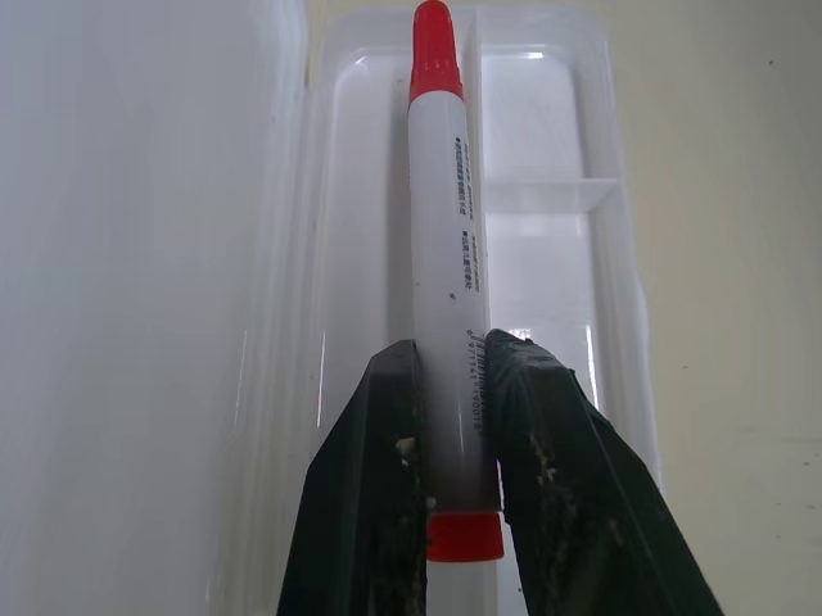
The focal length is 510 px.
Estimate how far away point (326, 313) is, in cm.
14.6
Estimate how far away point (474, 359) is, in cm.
9.3
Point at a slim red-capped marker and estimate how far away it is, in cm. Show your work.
Pixel: (446, 240)
Edges: (414, 283), (482, 279)
Size in pixels = √((482 − 414)² + (283 − 279)²) = 68 px
Real size ≈ 1.4 cm
Depth = focal length × real size / size in pixels = 510 × 1.4 / 68 = 10.5 cm
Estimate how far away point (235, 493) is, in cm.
13.4
